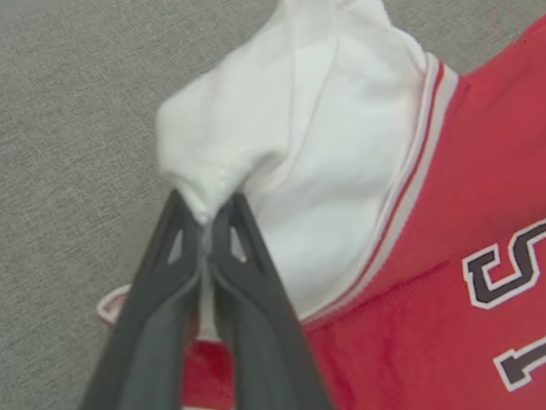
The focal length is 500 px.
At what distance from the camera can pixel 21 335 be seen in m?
0.181

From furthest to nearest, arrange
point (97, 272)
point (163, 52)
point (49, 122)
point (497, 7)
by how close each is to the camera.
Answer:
point (497, 7) → point (163, 52) → point (49, 122) → point (97, 272)

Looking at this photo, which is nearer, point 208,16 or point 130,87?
point 130,87

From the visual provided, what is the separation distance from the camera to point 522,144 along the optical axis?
25.5 cm

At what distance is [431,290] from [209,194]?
148 millimetres

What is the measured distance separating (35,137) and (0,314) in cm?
8.4

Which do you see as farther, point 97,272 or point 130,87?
point 130,87

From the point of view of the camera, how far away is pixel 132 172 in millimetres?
220

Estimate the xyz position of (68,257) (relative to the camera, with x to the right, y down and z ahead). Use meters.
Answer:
(-0.084, 0.022, 0.197)

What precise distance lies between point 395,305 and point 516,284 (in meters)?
0.055

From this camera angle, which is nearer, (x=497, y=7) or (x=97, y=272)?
(x=97, y=272)

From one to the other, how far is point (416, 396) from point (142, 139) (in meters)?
0.155

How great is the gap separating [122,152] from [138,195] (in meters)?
0.025

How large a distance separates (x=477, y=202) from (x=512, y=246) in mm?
25

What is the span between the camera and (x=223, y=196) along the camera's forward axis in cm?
9.9

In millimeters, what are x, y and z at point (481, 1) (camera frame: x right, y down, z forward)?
(127, -125, 320)

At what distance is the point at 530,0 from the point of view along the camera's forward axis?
328mm

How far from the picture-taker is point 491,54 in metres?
0.294

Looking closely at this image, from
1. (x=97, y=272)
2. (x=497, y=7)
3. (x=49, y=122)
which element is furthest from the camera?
(x=497, y=7)

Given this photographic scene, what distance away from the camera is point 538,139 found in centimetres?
25.9

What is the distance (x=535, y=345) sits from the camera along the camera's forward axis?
22.0cm

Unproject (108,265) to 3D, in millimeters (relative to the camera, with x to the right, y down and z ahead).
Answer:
(-67, 25, 199)

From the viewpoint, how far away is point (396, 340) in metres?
0.208
